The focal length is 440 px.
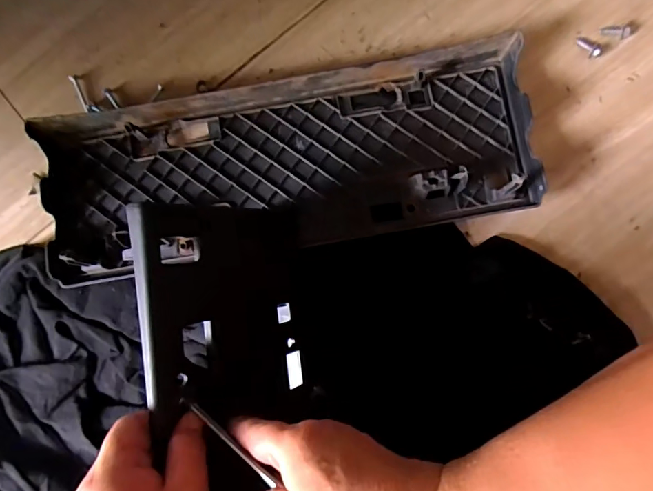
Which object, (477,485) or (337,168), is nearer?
(477,485)

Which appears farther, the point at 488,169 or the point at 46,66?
the point at 46,66

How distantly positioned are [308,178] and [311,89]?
0.09 meters

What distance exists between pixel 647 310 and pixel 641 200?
11.0 centimetres

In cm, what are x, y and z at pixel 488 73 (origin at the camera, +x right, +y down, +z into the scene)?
(15.9, -16.9, 43.6)

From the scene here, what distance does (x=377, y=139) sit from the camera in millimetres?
434

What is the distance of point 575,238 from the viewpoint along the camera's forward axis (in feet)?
1.46

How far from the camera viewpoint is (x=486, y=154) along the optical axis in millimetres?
427

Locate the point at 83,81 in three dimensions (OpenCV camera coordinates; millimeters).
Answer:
(-254, -171, 462)

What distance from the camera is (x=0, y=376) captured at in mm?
437

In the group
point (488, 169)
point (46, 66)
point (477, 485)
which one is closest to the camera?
point (477, 485)

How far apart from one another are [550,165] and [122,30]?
466 mm

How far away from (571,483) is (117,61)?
51.8 cm

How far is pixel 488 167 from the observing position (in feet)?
1.39

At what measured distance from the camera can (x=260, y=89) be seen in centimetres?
42.5

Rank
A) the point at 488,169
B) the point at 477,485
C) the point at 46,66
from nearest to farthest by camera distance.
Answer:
the point at 477,485
the point at 488,169
the point at 46,66

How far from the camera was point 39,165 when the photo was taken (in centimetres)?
46.5

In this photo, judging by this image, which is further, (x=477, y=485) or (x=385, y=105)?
(x=385, y=105)

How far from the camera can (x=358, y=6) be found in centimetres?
45.5

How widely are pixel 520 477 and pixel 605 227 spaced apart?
13.89 inches

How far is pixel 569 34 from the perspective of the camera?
448mm

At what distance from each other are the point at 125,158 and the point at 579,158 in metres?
0.46

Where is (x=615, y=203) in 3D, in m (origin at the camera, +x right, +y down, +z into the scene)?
(0.291, -0.043, 0.446)
